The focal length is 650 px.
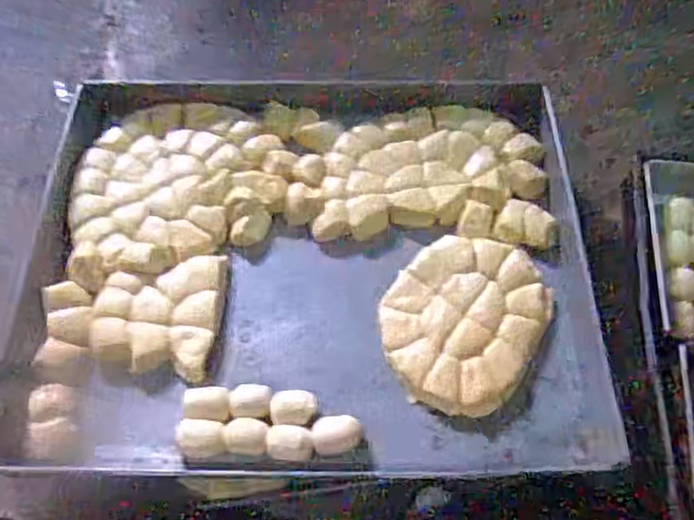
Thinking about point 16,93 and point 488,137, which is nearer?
point 488,137

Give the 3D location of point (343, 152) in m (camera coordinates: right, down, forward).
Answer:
(-0.004, -0.114, 0.690)

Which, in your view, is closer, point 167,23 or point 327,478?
point 327,478

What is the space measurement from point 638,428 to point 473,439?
0.472ft

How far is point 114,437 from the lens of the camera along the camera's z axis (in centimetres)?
58.0

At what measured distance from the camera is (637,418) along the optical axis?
57.4cm

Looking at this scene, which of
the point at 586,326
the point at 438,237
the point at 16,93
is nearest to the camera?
the point at 586,326

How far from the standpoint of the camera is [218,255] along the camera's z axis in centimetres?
65.1

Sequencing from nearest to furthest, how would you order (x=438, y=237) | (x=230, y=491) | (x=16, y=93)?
(x=230, y=491), (x=438, y=237), (x=16, y=93)

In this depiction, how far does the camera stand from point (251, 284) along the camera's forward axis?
2.120 feet

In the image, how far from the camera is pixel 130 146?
27.12 inches

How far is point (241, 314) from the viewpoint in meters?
0.631

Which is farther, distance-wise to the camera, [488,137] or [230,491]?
[488,137]

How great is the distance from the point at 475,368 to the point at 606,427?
0.409 feet

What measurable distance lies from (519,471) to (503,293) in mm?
160

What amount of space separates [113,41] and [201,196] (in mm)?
323

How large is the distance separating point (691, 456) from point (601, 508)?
3.66 inches

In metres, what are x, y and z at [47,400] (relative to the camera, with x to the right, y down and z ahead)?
(-0.264, 0.124, 0.575)

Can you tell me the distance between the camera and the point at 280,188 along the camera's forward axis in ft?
2.194

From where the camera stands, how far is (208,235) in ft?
2.137

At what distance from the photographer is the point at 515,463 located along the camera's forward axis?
571mm

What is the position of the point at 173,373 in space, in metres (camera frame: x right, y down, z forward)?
(-0.159, 0.103, 0.595)

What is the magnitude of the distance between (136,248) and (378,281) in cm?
23.8
